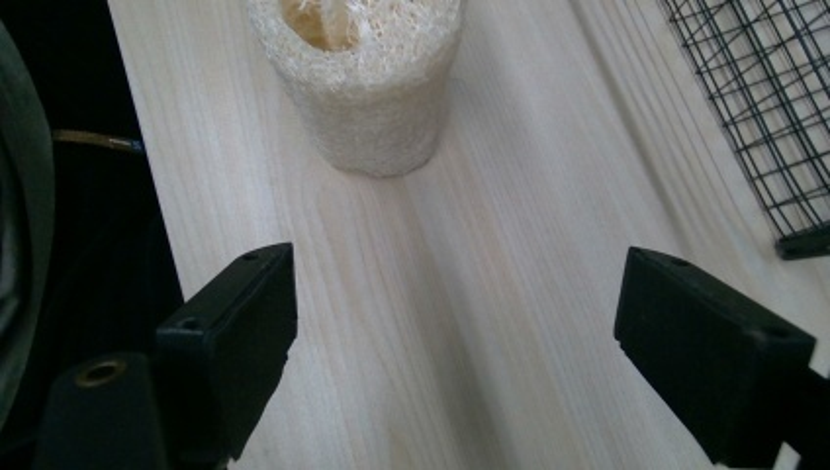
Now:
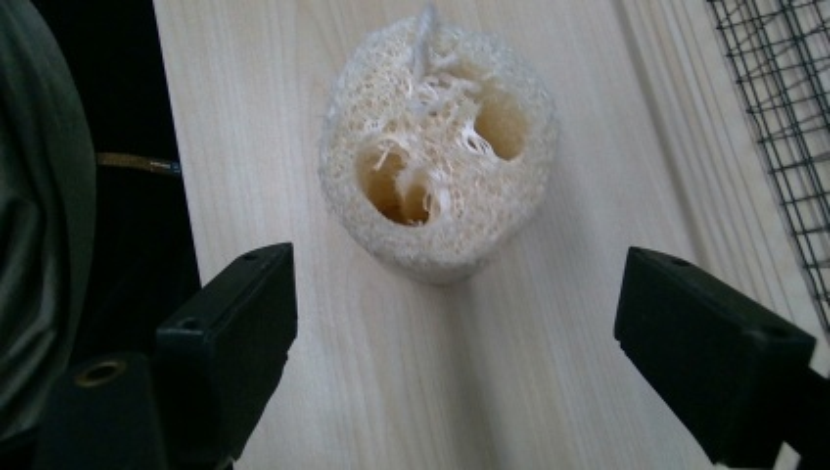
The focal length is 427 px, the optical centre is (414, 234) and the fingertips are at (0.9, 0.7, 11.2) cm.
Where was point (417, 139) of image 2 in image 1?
out of view
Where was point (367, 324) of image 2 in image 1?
[324, 225]
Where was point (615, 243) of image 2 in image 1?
[555, 131]
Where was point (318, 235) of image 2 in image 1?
[274, 160]
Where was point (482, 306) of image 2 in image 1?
[439, 208]
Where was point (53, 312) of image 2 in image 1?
[14, 279]
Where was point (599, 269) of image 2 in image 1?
[545, 158]
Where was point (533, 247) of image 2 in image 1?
[475, 135]
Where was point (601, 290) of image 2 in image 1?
[549, 178]
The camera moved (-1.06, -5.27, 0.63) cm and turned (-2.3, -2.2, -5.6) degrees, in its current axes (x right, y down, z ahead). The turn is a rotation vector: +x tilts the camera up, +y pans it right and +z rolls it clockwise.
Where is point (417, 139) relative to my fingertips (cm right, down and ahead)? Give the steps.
In image 1: out of view, so can't triangulate
Estimated depth ~ 10.5 cm
Right of the camera = (x - centre x) * depth / focal length = (417 - 414) * 10.5 / 427 = 0.1 cm
Down from the camera = (y - centre y) * depth / focal length = (139 - 234) * 10.5 / 427 = -2.3 cm
From the fingertips = (right, down, depth) - fingertips = (0.1, -2.3, 10.5) - (0.9, 0.7, 11.2) = (-0.8, -3.0, -0.7) cm
Is that point where the fingertips would close? no
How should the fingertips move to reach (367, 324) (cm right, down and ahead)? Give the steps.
In image 1: (324, 225)
Lens distortion: small
Corrected for the turn = (324, 225) rotated by (2.3, 2.2, 5.6) degrees = (343, 200)
Parallax in y = 200 - 324 = -124 px
Pixels from centre = 200 - 234 = -34 px
Depth = (focal length * move down - pixels from centre * move ahead) / parallax = (427 * (-5.27) - (-34) * 0.63) / (-124) = (-2250.29 - (-21.42)) / (-124) = -2228.87 / (-124) = 18.0 cm
Right of the camera = (x - centre x) * depth / focal length = (367 - 414) * 18.0 / 427 = -2.0 cm
Down from the camera = (y - centre y) * depth / focal length = (324 - 234) * 18.0 / 427 = 3.8 cm
From the fingertips = (right, down, depth) - fingertips = (-2.0, 3.8, 18.0) - (0.9, 0.7, 11.2) = (-2.9, 3.1, 6.8) cm
Is that point where the fingertips would close? no
